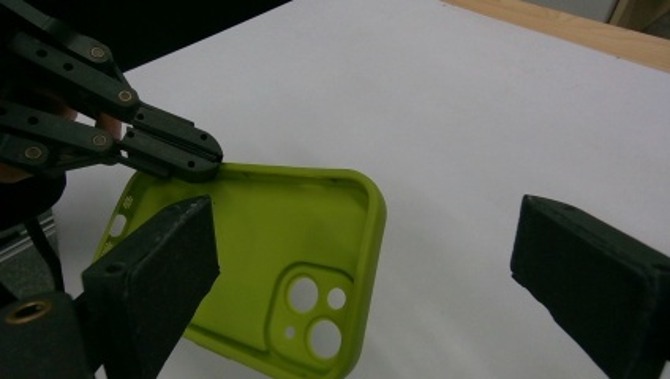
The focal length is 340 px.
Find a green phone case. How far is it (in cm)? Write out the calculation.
Pixel: (280, 319)
Edges: (234, 358), (245, 164)
Size in the image = sqrt((245 - 234)^2 + (358 - 164)^2) = 194 px
Real size ≈ 7.9 cm
Distance = focal length * real size / size in the image = 340 * 7.9 / 194 = 13.8 cm
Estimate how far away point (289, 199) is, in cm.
14.5
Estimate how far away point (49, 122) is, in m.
0.13
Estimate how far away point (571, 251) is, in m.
0.07
